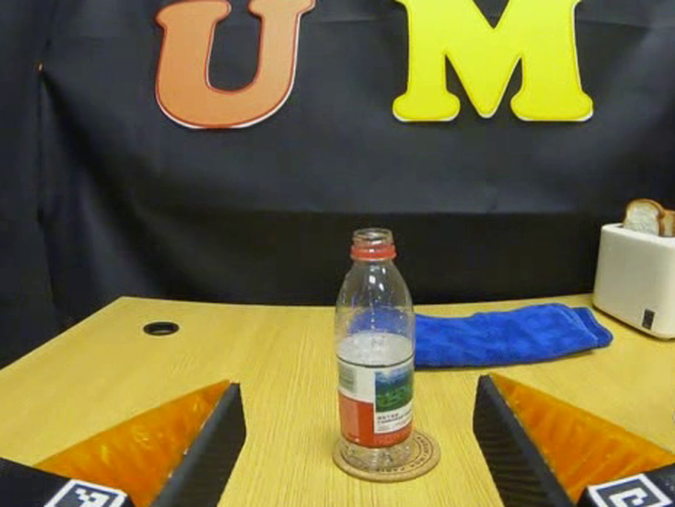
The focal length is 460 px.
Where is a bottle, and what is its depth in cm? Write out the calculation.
Position in the image: (373, 297)
Edge pixels: (336, 348), (412, 348)
Span in the image = 412 - 336 = 76 px
Physical span ≈ 4.9 cm
Distance = focal length · physical span / span in the image = 460 · 4.9 / 76 = 29.7 cm
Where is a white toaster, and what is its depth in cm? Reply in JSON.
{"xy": [656, 271], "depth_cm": 49.7}
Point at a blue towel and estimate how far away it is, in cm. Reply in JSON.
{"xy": [547, 329], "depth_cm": 50.6}
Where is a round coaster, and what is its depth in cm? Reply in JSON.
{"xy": [424, 458], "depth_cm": 29.3}
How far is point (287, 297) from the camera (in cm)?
70.7
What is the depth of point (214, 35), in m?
0.689
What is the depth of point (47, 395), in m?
0.331
